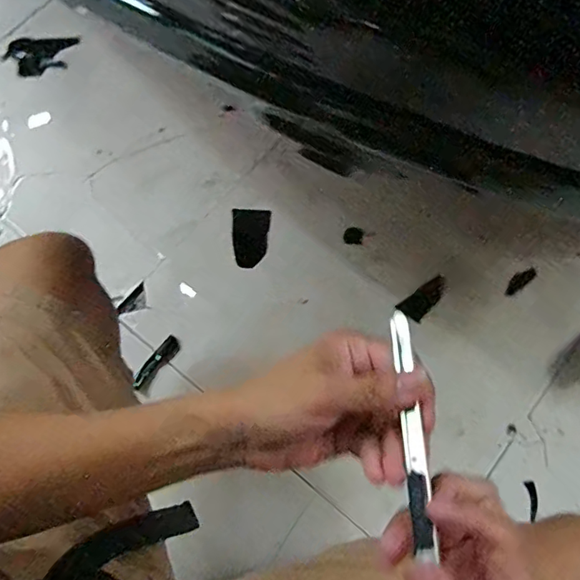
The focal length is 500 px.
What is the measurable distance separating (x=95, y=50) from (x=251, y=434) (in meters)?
0.997

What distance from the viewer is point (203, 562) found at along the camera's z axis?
67.0cm

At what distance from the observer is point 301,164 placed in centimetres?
87.1

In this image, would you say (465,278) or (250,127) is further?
(250,127)

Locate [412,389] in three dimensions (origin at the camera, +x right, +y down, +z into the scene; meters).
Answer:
(0.064, 0.051, 0.255)

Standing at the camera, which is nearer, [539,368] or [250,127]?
[539,368]

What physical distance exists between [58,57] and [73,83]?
7.5 centimetres

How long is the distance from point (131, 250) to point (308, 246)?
298 millimetres

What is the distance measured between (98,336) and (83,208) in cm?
44.8

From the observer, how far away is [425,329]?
0.763 meters

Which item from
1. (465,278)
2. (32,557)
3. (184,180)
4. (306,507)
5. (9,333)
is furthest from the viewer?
(184,180)

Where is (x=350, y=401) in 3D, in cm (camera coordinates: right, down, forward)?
(3.2, 5.8, 26.0)

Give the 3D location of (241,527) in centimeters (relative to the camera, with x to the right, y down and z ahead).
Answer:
(-6.7, 33.0, 69.1)

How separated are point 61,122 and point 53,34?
0.719 ft

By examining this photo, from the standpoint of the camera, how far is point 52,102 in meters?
0.986

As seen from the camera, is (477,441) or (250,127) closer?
(477,441)

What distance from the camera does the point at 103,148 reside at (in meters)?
0.941

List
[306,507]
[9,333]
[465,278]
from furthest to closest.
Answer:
[465,278], [306,507], [9,333]

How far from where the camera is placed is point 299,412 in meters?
0.266

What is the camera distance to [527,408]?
2.310ft

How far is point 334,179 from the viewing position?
0.849m

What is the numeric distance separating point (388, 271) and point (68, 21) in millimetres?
816

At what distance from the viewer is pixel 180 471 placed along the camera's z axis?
0.303m
